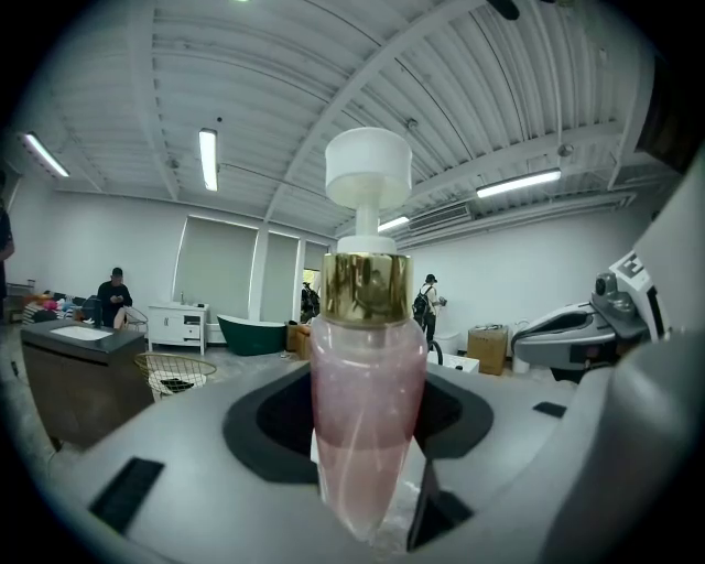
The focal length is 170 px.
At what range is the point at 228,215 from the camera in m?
2.83

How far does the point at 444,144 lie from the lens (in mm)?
1461

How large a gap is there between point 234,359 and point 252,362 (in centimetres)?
34.1

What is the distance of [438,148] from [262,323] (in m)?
3.83

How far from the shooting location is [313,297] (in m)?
3.81

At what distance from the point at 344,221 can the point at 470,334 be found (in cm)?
332.7

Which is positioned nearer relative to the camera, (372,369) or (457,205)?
(372,369)

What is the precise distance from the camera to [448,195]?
238.8 cm

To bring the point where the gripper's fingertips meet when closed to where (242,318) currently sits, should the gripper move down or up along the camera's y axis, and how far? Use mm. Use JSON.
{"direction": "down", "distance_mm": 731}

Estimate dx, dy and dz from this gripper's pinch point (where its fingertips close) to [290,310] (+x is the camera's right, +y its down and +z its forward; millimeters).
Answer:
(-1494, 621, 3501)

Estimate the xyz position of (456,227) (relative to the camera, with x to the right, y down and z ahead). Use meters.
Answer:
(1.922, -1.013, 2.805)

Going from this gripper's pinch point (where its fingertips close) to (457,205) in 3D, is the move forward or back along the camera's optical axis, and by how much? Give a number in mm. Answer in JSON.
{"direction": "forward", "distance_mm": 2356}

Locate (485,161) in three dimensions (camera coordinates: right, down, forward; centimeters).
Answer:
(156.3, -144.1, 143.9)

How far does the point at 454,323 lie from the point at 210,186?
4802mm

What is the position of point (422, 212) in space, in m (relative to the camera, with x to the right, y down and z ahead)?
(1.268, -1.302, 2.898)

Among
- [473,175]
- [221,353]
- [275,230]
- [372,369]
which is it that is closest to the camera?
[372,369]

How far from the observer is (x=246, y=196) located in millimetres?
2561

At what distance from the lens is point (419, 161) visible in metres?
1.79

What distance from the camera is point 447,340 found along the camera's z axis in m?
2.53

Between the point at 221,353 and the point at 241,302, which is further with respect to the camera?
the point at 241,302

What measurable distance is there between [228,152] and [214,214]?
1695mm

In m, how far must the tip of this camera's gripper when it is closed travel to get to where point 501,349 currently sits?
2.77

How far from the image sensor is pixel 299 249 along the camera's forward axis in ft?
12.45

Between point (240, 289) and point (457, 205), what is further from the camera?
point (240, 289)

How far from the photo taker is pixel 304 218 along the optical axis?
3519 mm

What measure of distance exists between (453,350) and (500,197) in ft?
9.46

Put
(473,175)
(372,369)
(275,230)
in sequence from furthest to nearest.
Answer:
(275,230) → (473,175) → (372,369)
